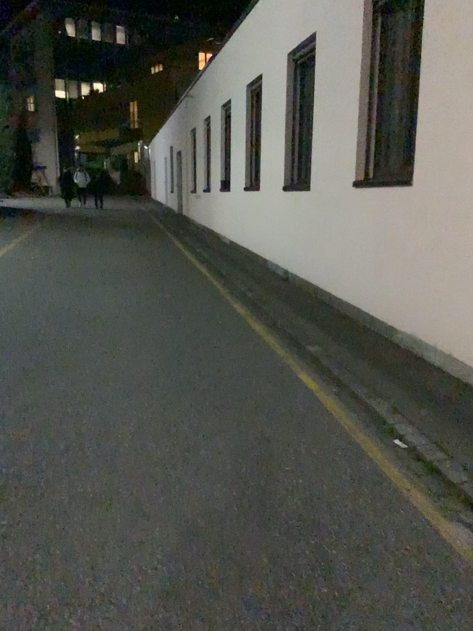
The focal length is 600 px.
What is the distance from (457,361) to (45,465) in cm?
282

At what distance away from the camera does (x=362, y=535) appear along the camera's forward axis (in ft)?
8.01

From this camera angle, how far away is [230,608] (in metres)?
1.99

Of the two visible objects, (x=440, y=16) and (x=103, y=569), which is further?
(x=440, y=16)

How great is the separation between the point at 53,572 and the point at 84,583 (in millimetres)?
135

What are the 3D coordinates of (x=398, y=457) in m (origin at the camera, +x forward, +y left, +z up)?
(3.17, -0.86, -0.75)

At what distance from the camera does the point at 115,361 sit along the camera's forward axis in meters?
4.52

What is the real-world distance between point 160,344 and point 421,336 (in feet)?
6.88

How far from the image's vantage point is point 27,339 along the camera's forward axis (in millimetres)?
4974

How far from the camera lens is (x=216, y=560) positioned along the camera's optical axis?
223 cm

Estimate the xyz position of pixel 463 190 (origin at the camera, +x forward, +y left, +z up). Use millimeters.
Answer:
(4016, -1512, 834)

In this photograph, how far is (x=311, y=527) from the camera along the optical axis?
2486 millimetres

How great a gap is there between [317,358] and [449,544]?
7.96 ft

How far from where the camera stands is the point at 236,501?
8.69ft

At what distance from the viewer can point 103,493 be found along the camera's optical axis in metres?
2.67

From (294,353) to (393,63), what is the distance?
8.29 feet

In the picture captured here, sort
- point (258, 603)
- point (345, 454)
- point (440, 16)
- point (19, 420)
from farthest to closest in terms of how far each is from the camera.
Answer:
point (440, 16) → point (19, 420) → point (345, 454) → point (258, 603)

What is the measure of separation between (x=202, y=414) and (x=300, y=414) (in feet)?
1.98

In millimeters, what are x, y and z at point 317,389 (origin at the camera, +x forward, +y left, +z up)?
(4122, -556, -510)

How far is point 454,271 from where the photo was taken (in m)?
4.15

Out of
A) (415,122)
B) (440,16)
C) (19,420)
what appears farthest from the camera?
(415,122)

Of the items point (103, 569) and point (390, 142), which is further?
point (390, 142)
